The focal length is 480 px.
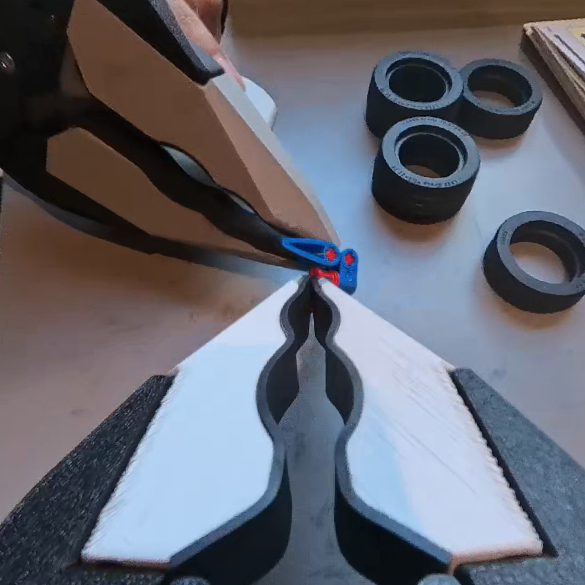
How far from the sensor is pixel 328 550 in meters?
0.145

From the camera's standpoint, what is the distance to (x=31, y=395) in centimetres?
17.2

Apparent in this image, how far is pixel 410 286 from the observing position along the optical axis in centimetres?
19.6

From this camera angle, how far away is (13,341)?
18.4 centimetres

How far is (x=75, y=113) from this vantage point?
17.2 centimetres
